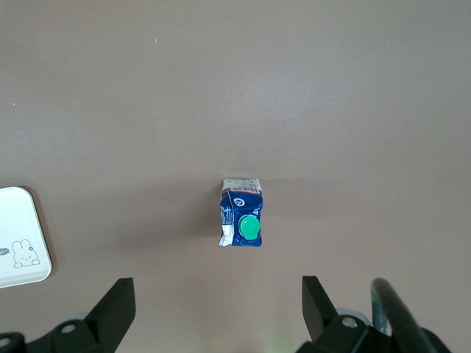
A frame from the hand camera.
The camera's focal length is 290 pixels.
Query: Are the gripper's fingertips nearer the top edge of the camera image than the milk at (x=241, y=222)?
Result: No
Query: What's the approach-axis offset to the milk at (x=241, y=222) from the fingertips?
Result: About 25.4 cm
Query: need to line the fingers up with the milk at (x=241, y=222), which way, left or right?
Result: Right
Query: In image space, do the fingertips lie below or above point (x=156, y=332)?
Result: Above
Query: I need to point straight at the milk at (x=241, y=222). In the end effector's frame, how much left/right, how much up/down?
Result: 1.9 cm to the right / 3.6 cm down
